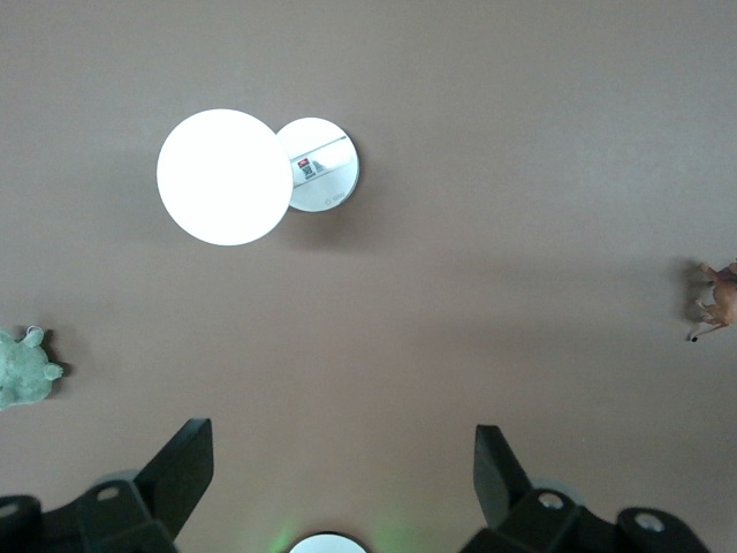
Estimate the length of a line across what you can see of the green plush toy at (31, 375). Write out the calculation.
True span ≈ 11.0 cm
Opposite edges: (31, 327), (31, 402)
Span in pixels = 402 - 327 = 75 px
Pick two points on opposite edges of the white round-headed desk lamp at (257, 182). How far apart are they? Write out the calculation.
True span ≈ 10.3 cm
Opposite edges: (257, 119), (257, 237)
Span in pixels = 237 - 119 = 118 px
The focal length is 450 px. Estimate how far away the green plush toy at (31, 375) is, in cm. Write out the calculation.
Depth = focal length · true span / span in pixels = 450 · 11.0 / 75 = 66.0 cm
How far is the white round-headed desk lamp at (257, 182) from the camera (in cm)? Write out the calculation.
Depth = focal length · true span / span in pixels = 450 · 10.3 / 118 = 39.3 cm
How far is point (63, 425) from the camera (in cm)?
68.6
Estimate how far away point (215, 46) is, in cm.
57.8
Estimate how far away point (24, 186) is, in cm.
61.8
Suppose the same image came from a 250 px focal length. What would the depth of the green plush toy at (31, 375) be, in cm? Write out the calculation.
Depth = focal length · true span / span in pixels = 250 · 11.0 / 75 = 36.7 cm
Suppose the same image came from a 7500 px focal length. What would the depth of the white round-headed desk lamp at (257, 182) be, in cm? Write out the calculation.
Depth = focal length · true span / span in pixels = 7500 · 10.3 / 118 = 654.7 cm
